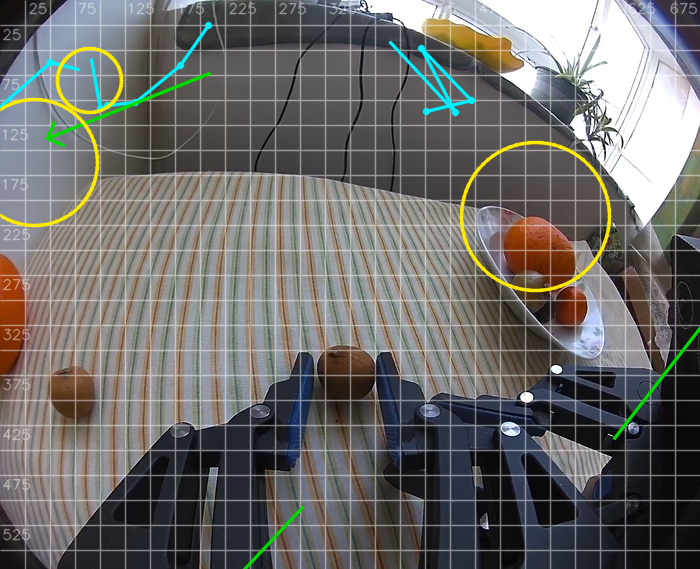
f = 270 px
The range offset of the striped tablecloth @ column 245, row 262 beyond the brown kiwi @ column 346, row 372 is 4.6 cm.
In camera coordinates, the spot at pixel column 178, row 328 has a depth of 11.7 cm.
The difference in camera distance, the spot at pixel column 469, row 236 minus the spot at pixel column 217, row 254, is 9.1 cm.
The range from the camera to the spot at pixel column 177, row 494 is 4.0 cm.
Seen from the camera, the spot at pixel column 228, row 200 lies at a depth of 18.5 cm.
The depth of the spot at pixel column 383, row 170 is 40.6 cm.
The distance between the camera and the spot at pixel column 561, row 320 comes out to 18.1 cm.
